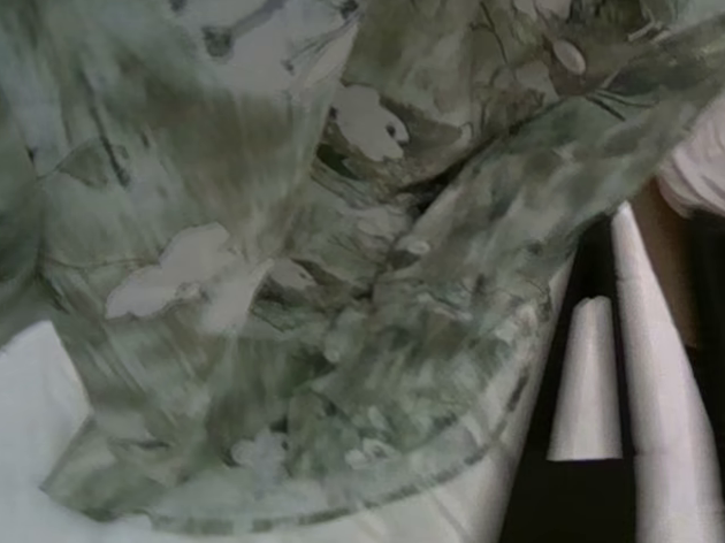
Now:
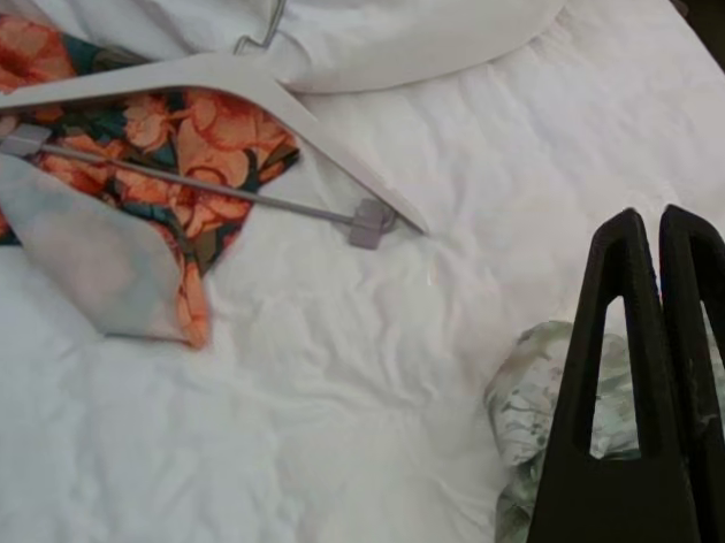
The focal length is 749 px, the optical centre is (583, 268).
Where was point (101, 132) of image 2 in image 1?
out of view
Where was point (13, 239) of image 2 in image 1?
out of view
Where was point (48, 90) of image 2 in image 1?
out of view
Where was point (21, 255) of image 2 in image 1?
out of view
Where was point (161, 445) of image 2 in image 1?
out of view
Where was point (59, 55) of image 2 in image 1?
out of view
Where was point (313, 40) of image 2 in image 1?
out of view
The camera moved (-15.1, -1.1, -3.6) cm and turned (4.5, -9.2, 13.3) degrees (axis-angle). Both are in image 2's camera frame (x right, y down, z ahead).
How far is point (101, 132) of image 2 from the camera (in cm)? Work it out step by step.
In image 1: out of view, so can't triangulate
Depth ≈ 71.8 cm
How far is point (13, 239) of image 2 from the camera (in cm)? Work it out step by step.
In image 1: out of view, so can't triangulate
Depth ≈ 65.9 cm
